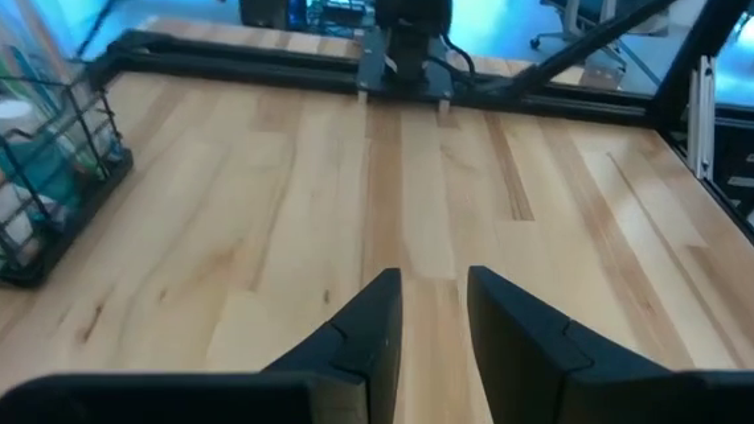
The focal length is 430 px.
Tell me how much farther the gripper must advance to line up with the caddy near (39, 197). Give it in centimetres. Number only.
18.1
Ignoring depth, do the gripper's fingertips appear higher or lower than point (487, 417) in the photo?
higher
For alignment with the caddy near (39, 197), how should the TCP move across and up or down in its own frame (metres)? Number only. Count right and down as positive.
[-0.261, 0.038]
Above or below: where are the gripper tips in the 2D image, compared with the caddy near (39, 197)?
below
